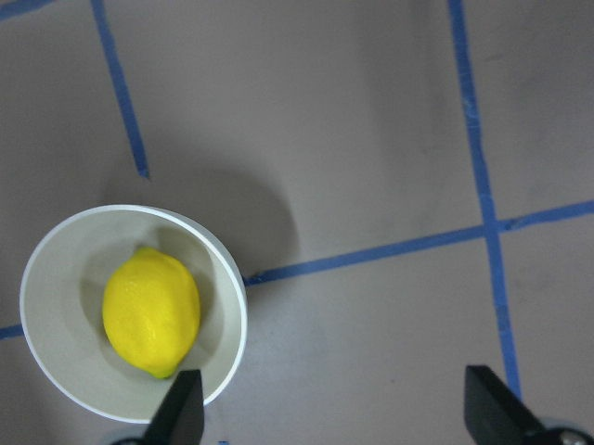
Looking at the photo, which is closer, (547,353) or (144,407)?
(144,407)

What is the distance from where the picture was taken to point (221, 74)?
31.1cm

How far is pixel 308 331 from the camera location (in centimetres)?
34.6

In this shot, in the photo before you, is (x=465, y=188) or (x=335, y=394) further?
(x=335, y=394)

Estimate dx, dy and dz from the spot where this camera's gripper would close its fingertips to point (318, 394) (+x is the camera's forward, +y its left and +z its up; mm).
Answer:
(197, -5, -85)

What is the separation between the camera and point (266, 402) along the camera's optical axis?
36.2 cm

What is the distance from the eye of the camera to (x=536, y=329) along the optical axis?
1.090ft

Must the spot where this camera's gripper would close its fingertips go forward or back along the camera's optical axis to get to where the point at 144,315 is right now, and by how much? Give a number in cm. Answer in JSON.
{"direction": "forward", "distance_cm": 12.8}

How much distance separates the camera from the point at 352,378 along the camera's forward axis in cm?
35.1

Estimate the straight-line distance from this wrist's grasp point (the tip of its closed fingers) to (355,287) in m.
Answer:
0.18

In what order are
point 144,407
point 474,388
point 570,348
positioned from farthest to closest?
point 570,348
point 144,407
point 474,388

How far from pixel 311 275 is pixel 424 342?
10.4 cm

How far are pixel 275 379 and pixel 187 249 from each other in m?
0.13

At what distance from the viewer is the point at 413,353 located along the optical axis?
343mm

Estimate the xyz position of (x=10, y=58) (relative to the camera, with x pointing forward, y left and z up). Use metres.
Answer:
(0.320, 0.216, 0.123)

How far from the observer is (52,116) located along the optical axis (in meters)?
0.33

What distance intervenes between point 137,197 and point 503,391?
28.8 centimetres

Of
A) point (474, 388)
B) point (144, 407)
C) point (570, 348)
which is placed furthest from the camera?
point (570, 348)

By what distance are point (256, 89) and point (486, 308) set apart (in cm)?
23.9

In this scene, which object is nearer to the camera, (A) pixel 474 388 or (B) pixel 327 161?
(A) pixel 474 388

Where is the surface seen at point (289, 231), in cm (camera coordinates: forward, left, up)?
(33.1, 0.8, -0.7)

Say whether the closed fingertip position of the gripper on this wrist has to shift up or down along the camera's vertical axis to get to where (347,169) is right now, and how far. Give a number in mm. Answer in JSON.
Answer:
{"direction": "up", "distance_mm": 97}

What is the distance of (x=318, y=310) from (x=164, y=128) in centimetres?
18.3

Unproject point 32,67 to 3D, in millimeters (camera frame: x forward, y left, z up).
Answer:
(320, 199, 116)

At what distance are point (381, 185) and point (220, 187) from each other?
4.77 inches

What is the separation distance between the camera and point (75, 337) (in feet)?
1.04

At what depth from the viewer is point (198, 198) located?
33.1 cm
